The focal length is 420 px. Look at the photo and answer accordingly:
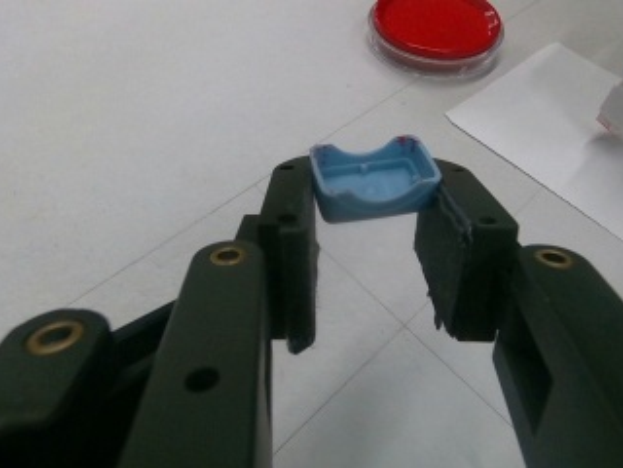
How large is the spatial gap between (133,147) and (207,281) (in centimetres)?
16.2

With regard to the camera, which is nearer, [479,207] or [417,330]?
[479,207]

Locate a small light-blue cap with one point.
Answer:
[374, 180]

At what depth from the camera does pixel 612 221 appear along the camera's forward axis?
17.9cm

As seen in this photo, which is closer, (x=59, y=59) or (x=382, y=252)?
(x=382, y=252)

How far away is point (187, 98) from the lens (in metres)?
0.23

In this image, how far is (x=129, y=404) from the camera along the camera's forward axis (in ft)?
0.22

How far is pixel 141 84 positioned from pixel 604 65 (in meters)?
0.27

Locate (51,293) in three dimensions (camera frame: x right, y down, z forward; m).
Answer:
(-0.100, 0.023, 0.169)

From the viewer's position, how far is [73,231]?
18.5cm

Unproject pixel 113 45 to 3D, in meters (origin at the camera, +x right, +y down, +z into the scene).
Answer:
(-0.117, -0.112, 0.258)

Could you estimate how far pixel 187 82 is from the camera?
0.779 ft

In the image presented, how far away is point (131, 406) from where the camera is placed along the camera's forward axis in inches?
2.60

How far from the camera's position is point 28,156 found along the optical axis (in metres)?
0.21

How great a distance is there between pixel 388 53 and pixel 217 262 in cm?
20.2

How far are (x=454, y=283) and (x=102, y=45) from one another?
0.26m

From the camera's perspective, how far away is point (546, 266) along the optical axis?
74 mm

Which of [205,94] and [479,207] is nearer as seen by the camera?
[479,207]
